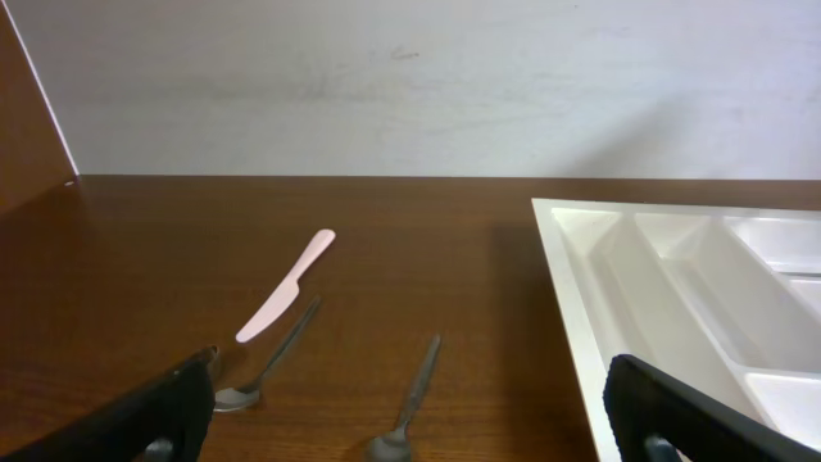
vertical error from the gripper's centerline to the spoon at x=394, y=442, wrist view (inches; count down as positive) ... +6.2
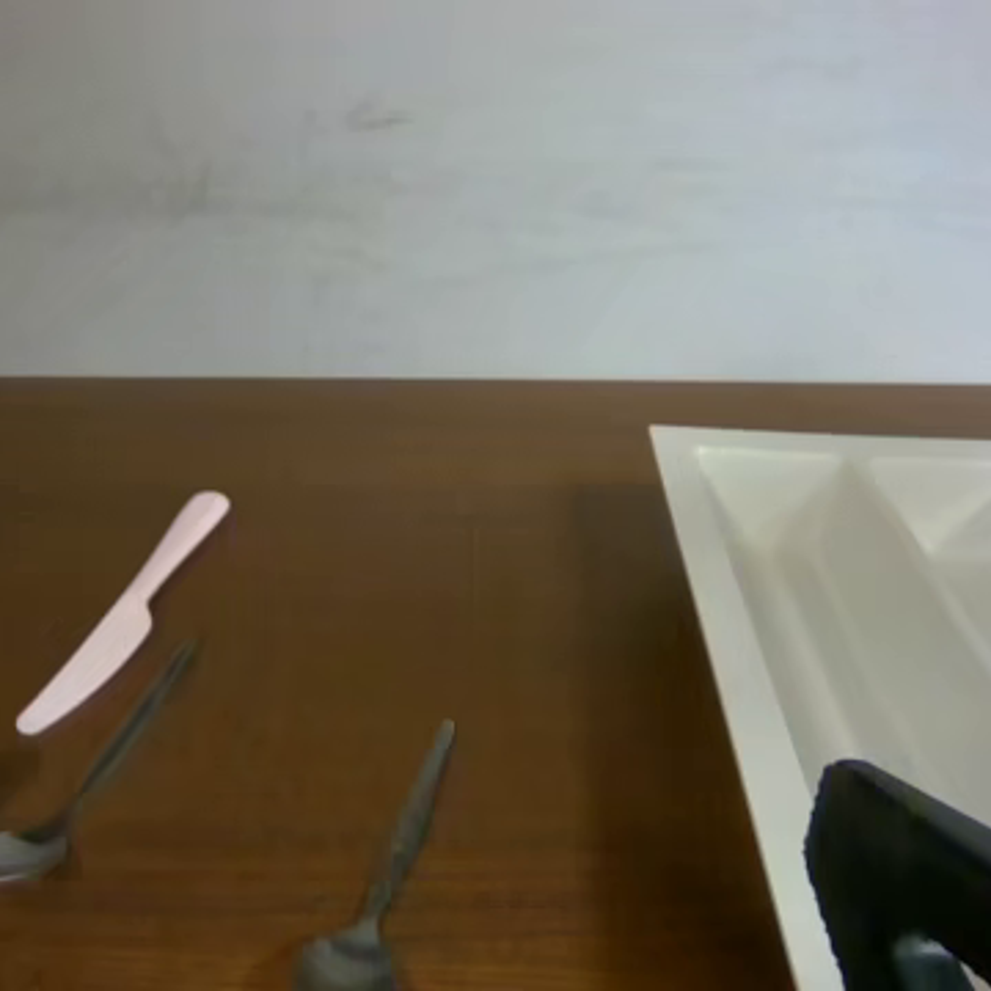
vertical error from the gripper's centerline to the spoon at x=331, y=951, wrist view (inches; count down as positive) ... +6.2
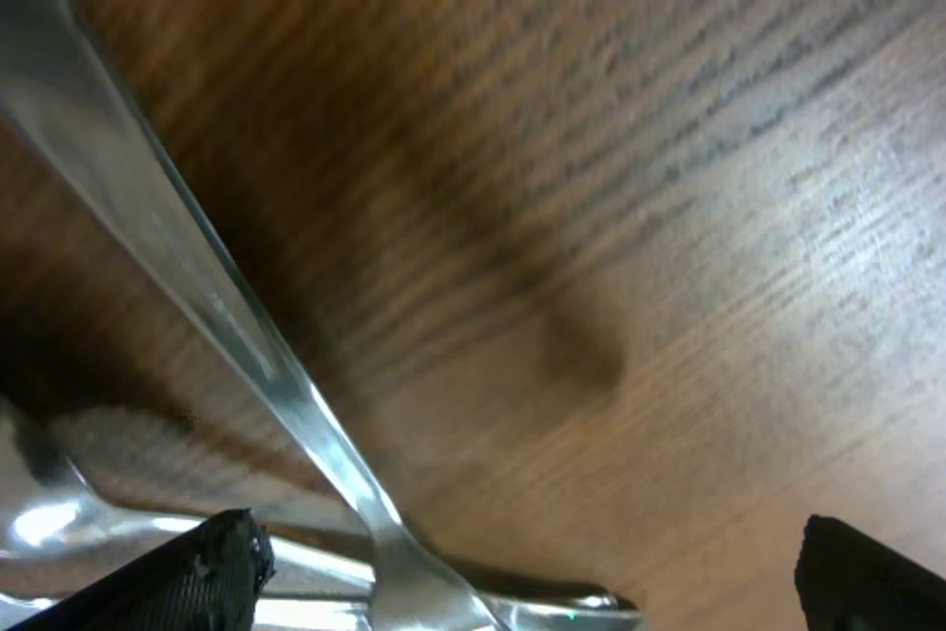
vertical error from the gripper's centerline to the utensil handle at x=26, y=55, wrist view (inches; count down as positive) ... -2.8
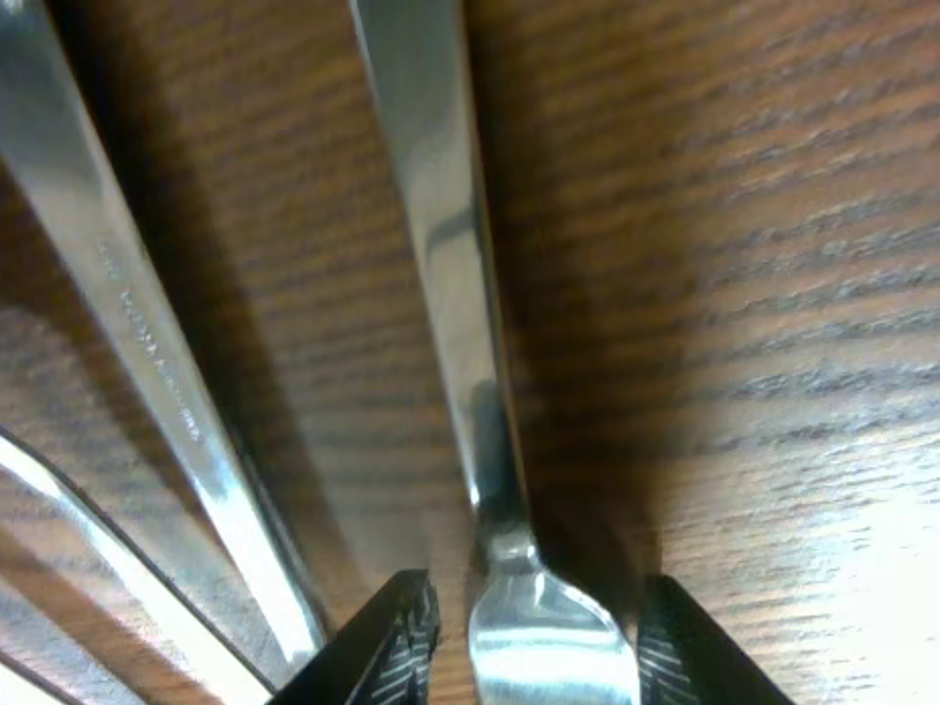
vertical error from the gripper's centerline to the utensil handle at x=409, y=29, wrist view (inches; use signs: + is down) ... -2.9
